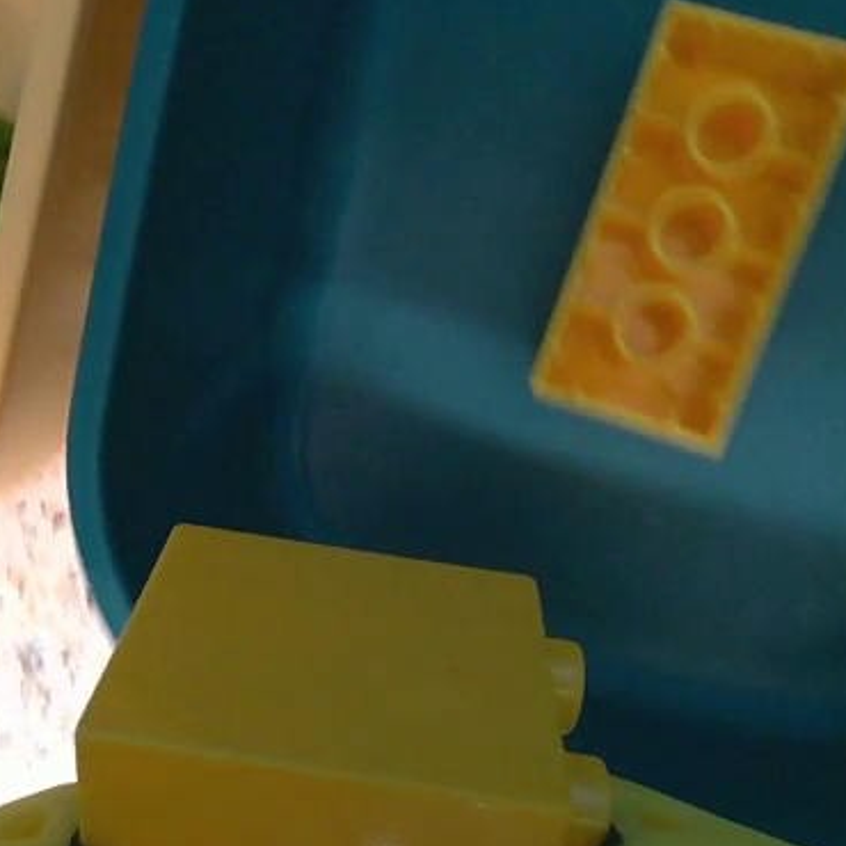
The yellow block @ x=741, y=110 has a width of 3.2 cm.
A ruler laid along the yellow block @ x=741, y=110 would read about 6.4 cm.
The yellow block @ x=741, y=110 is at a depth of 13.8 cm.
